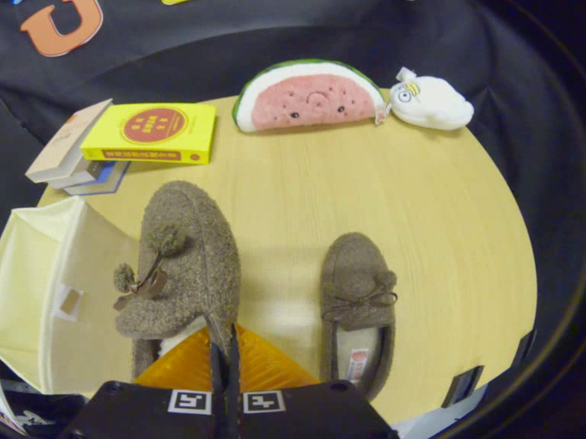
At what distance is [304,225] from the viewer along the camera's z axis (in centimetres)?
35.6

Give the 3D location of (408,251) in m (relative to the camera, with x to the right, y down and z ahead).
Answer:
(0.173, 0.053, 0.330)

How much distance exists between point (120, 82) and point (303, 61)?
1.890ft

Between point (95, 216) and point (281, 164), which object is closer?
point (95, 216)

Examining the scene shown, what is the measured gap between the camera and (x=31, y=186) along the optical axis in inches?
20.64

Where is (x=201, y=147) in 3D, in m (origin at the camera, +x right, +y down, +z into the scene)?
(-0.156, -0.148, 0.396)

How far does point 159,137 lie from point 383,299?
45.7 cm

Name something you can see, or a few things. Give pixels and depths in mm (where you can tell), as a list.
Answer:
- watermelon-slice plush (306, 97): 390 mm
- brown fuzzy slipper (188, 258): 127 mm
- wooden table (424, 191): 383 mm
- cream fabric storage box (31, 289)
- yellow book (153, 133): 386 mm
- white plush toy (429, 101)

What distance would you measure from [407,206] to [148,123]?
1.677ft

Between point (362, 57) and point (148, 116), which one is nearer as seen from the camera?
point (148, 116)

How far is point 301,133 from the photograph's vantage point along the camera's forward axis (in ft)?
1.501

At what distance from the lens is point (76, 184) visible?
370mm

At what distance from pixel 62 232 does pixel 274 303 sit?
32.6 centimetres

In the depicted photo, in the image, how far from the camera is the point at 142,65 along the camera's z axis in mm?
478

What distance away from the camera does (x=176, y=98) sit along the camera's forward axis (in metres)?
0.614

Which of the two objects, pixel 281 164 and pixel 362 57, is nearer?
pixel 281 164

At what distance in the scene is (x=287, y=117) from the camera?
1.373ft

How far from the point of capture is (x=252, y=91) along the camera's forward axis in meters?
0.385
